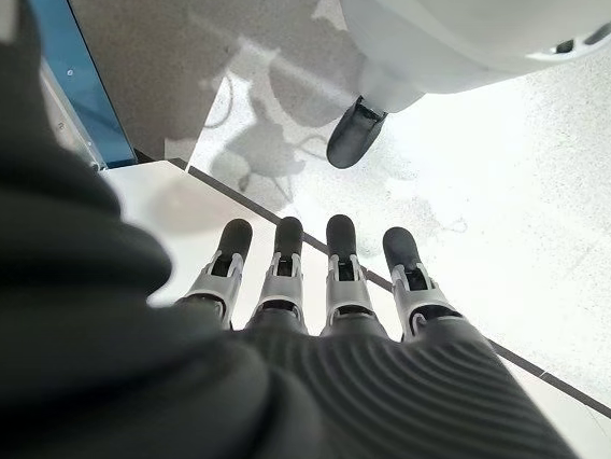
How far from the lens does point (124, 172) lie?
0.442 m

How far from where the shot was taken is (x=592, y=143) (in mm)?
506

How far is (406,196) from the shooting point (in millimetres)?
589

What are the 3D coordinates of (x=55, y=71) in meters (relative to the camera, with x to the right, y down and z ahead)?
(-0.243, -0.153, 0.297)

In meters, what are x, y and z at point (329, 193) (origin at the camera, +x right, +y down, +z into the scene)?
(0.045, -0.069, 0.607)

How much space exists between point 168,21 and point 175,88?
0.373ft

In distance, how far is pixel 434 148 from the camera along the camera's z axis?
1.814ft

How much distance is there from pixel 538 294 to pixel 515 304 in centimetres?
3.9

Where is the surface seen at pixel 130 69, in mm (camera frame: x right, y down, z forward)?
(-343, -313, 610)

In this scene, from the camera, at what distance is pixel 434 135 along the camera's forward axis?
546 mm

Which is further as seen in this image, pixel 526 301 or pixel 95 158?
pixel 526 301

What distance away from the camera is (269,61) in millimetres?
558

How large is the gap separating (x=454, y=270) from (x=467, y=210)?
11.6cm

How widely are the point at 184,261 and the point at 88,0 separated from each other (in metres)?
0.598

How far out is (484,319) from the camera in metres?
0.622

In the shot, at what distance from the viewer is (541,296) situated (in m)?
0.592

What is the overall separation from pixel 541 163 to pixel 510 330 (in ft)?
1.008

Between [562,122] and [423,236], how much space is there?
26.5 cm

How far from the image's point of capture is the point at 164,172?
1.671ft

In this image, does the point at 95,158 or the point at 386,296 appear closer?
the point at 95,158
